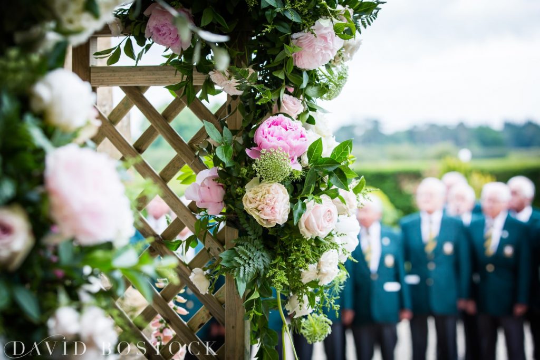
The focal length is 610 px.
Let me know whether the wooden beam located at (138, 76) exceeds 0.1 feet in width. (yes/no) Yes
What's the camera depth reading for the wooden beam located at (138, 76)? Answer in a sentence. The camera depth at the wooden beam located at (138, 76) is 6.2 feet.
